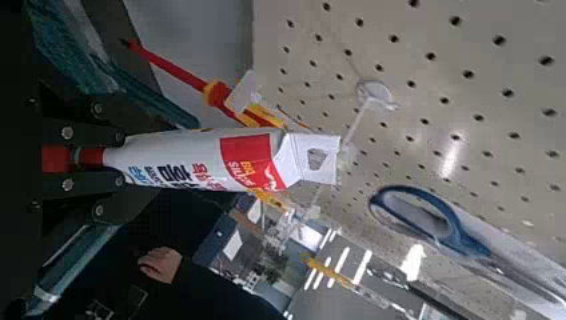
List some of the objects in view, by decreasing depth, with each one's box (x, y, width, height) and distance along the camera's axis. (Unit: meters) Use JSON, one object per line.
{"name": "white pegboard hook", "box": [342, 80, 56, 65], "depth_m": 0.260}
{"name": "red and yellow screwdriver", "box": [120, 39, 167, 89], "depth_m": 0.242}
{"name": "white pegboard", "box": [254, 0, 312, 319], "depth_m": 0.229}
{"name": "blue-handled scissors", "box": [368, 185, 198, 123], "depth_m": 0.206}

